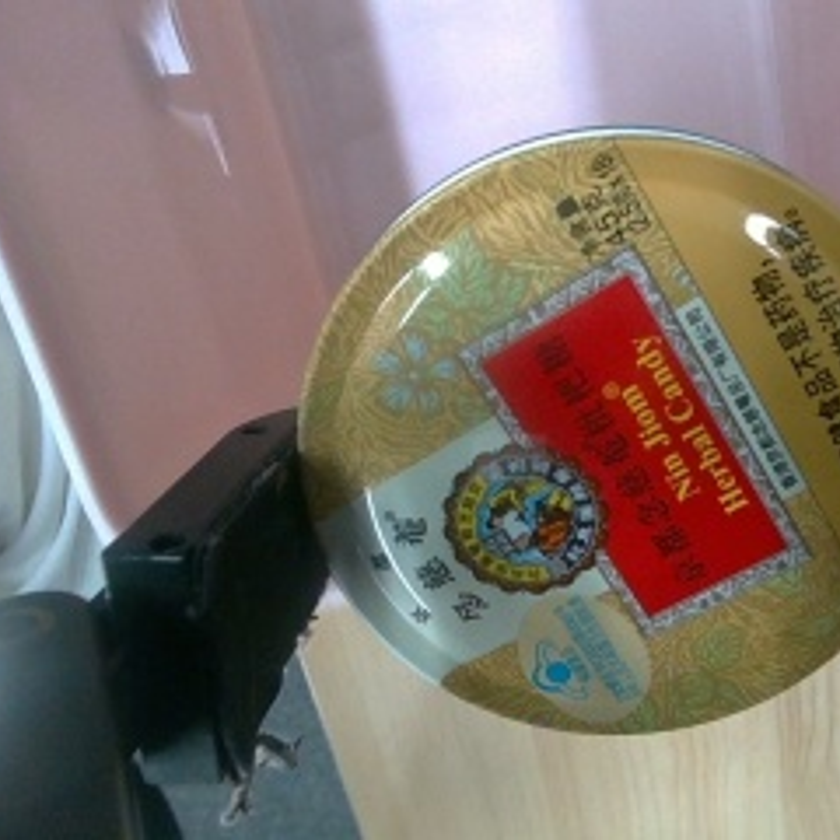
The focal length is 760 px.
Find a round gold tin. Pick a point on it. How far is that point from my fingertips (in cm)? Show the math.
Where the fingertips would meet: pixel (583, 463), depth ≈ 11.2 cm
Round gold tin: pixel (621, 418), depth ≈ 8.0 cm
Ahead = object depth - fingertip depth = 8.0 - 11.2 = -3.2 cm
Right of the fingertips ≈ 0.1 cm
Down from the fingertips ≈ -0.7 cm
Distance = sqrt(ahead^2 + right^2 + down^2) = sqrt((-3.2)^2 + 0.1^2 + (-0.7)^2) = 3.3 cm
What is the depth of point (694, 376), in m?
0.078
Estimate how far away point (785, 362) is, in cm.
7.7
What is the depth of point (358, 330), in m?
0.079
